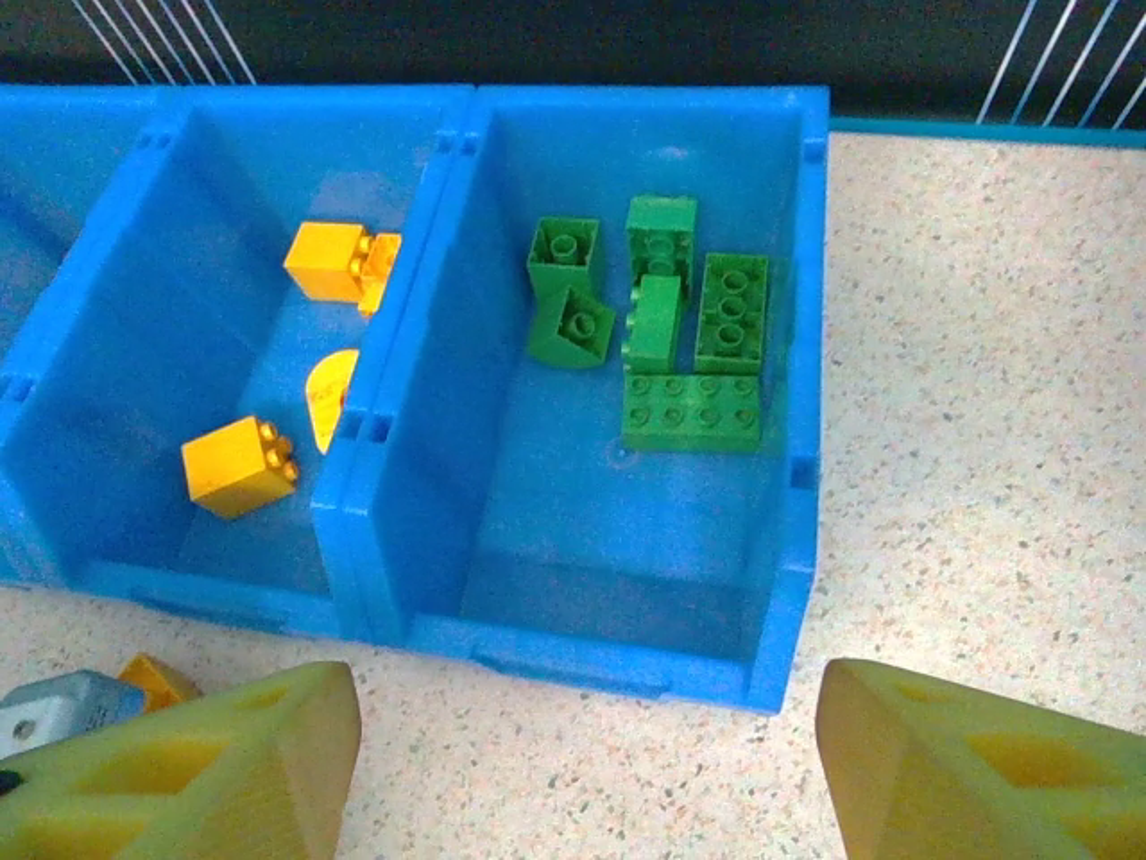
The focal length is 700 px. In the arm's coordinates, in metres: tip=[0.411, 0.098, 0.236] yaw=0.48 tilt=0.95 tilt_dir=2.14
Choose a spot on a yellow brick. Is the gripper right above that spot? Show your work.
Yellow brick: at (324, 260)
Where the gripper would land: (647, 769)
Gap right in the picture: about -0.163 m
Gap up in the picture: about 0.252 m
Picture right, in the arm's axes = (cos(yaw), sin(yaw)) = (cos(0.48), sin(0.48)) = (0.887, 0.462)
Picture up, in the arm's axes = (-sin(yaw), cos(yaw)) = (-0.462, 0.887)
Move = gap right * picture right + gap up * picture up = -0.163 * (0.887, 0.462) + 0.252 * (-0.462, 0.887) = (-0.261, 0.148) m
Target = tip + move = (0.411, 0.098) + (-0.261, 0.148) = (0.150, 0.246) m
Length of the move = sqrt((-0.261)^2 + 0.148^2) = 0.300 m
Lined up (within 0.02 m)? 0.300 >= 0.02, so no
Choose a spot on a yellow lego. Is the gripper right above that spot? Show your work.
Yellow lego: at (240, 470)
Where the gripper would land: (647, 769)
Gap right in the picture: about -0.187 m
Gap up in the picture: about 0.129 m
Picture right, in the arm's axes = (cos(yaw), sin(yaw)) = (cos(0.48), sin(0.48)) = (0.887, 0.462)
Picture up, in the arm's axes = (-sin(yaw), cos(yaw)) = (-0.462, 0.887)
Move = gap right * picture right + gap up * picture up = -0.187 * (0.887, 0.462) + 0.129 * (-0.462, 0.887) = (-0.225, 0.028) m
Target = tip + move = (0.411, 0.098) + (-0.225, 0.028) = (0.186, 0.126) m
Length of the move = sqrt((-0.225)^2 + 0.028^2) = 0.227 m
Lined up (within 0.02 m)? 0.227 >= 0.02, so no
